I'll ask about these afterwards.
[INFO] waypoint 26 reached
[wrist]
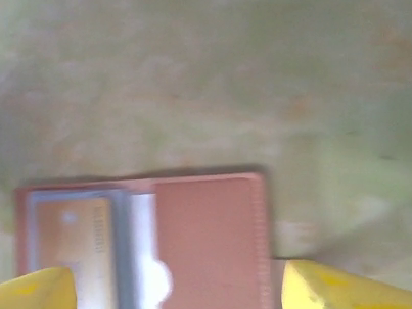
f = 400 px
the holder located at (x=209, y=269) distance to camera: 20.7 centimeters
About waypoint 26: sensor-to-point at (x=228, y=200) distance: 20.4 centimeters
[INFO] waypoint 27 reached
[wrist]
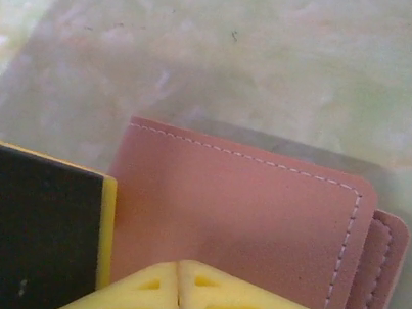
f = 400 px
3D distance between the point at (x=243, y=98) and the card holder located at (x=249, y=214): 3.7 centimeters
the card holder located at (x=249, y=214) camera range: 10.4 centimeters
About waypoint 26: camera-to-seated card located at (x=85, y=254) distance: 22.9 centimeters
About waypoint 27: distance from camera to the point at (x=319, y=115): 11.2 centimeters
